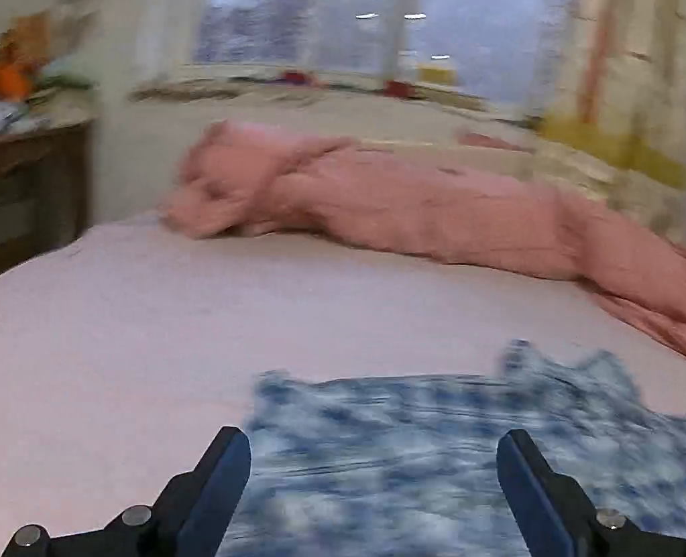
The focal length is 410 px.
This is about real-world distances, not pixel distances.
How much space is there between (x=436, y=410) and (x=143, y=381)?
0.938 feet

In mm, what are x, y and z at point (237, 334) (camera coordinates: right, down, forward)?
(-123, 63, 463)

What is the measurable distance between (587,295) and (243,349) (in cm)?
75.7

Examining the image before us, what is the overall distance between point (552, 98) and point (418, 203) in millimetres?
548

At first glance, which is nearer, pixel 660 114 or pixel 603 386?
pixel 603 386

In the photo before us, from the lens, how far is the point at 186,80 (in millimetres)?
1123

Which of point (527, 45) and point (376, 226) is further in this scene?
point (527, 45)

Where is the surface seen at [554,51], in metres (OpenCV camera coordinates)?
(0.593, -0.683, 0.951)

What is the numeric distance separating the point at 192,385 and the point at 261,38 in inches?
47.82

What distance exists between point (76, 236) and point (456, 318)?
1.240 metres

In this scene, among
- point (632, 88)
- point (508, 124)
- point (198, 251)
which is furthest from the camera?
point (508, 124)

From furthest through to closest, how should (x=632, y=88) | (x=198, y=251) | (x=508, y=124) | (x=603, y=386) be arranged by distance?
(x=508, y=124) > (x=632, y=88) > (x=198, y=251) > (x=603, y=386)

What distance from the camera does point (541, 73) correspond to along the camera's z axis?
3.420 ft

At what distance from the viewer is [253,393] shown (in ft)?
1.204

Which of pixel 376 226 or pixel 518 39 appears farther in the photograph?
pixel 518 39

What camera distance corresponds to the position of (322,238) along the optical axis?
87.5 centimetres

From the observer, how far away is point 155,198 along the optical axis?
3.954ft

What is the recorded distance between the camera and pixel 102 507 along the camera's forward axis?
0.698ft

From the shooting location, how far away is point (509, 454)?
94 mm

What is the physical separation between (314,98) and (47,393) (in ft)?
3.292

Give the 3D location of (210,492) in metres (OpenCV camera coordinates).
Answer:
(-0.030, 0.046, 0.079)

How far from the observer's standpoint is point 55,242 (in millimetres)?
1165

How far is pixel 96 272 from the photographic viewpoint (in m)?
0.559
